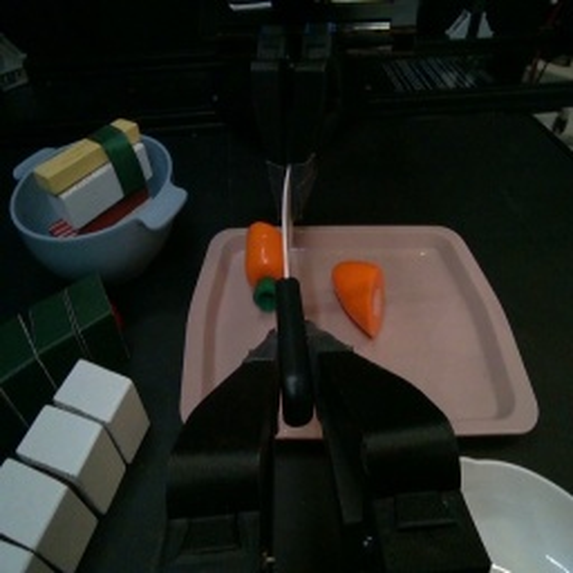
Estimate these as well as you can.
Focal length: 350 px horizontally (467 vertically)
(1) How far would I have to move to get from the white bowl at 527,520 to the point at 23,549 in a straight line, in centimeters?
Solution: ~22 centimeters
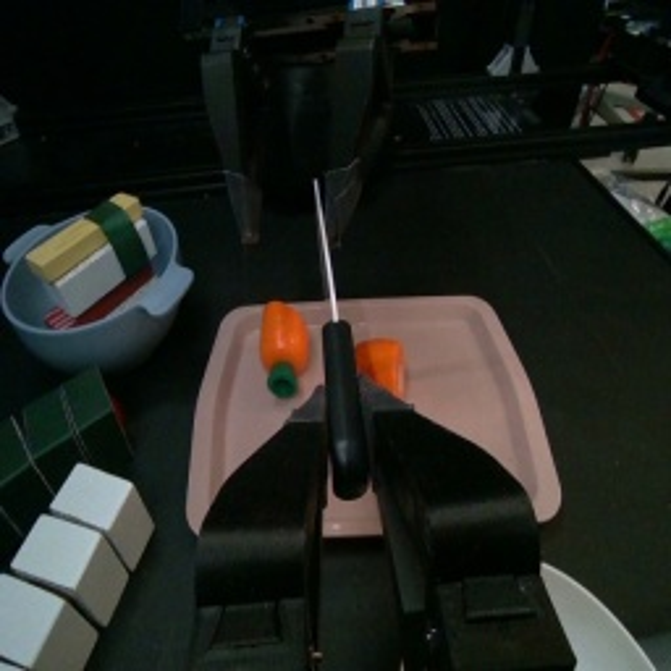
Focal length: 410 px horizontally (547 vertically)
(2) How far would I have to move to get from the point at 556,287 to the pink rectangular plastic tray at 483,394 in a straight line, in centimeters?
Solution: ~12 centimeters
